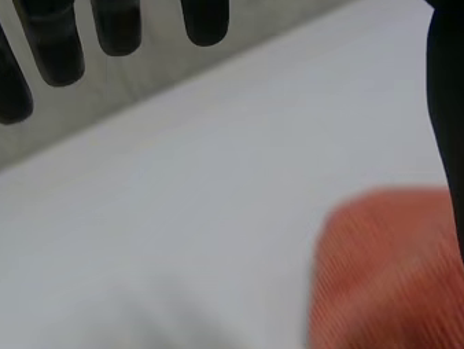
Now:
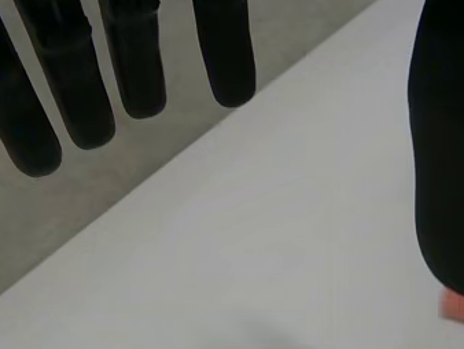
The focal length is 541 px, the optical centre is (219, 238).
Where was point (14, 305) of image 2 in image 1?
[5, 188]
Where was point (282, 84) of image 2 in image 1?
[310, 27]
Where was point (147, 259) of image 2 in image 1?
[162, 161]
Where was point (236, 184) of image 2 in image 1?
[262, 108]
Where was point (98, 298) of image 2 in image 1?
[106, 190]
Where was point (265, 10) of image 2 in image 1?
out of view
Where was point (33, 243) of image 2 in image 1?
[31, 132]
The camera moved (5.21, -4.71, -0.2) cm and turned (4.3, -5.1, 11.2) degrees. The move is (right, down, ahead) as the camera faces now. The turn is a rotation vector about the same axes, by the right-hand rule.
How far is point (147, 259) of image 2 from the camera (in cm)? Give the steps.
Same point in image 1: (162, 161)
Lens distortion: small
With the camera's turn undone = (162, 161) rotated by (-4.3, 5.1, -11.2) degrees = (201, 210)
Shift in x = 201 - 147 = 54 px
Pixels from centre = 201 - 219 = -18 px
Depth = (focal length * move right - pixels from centre * move ahead) / shift = (541 * 5.21 - (-18) * (-0.2)) / 54 = (2818.61 - 3.6) / 54 = 2815.01 / 54 = 52.1 cm
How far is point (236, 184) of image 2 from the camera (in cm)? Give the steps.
Same point in image 1: (262, 108)
Lens distortion: small
With the camera's turn undone = (262, 108) rotated by (-4.3, 5.1, -11.2) degrees = (287, 139)
Shift in x = 287 - 236 = 51 px
Pixels from centre = 287 - 219 = 68 px
Depth = (focal length * move right - pixels from centre * move ahead) / shift = (541 * 5.21 - 68 * (-0.2)) / 51 = (2818.61 - (-13.6)) / 51 = 2832.21 / 51 = 55.5 cm
